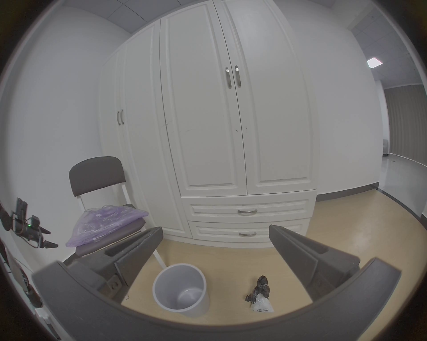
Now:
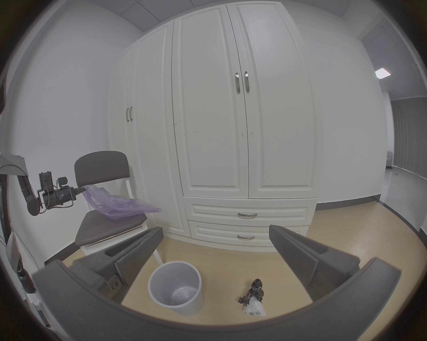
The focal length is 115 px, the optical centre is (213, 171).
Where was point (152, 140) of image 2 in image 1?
[145, 142]
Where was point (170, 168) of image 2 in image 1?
[165, 170]
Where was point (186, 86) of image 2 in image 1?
[176, 84]
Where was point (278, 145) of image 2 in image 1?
[273, 139]
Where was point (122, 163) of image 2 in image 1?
[116, 167]
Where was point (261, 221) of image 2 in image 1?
[262, 217]
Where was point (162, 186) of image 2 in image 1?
[158, 188]
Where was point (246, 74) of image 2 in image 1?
[236, 68]
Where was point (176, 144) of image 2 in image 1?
[170, 144]
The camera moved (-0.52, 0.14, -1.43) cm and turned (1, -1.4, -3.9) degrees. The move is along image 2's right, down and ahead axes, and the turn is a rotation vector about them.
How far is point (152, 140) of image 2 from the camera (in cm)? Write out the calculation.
In image 1: (145, 142)
Lens distortion: too large to triangulate
Estimated depth ≈ 68.4 cm
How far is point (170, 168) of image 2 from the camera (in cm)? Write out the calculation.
In image 1: (165, 170)
Lens distortion: small
Without the rotation = (165, 170) rotated by (-1, 1.4, 3.9) degrees = (168, 169)
Disparity in x = 168 − 170 = -2 px, too small to triangulate
Estimated depth ≈ 69.3 cm
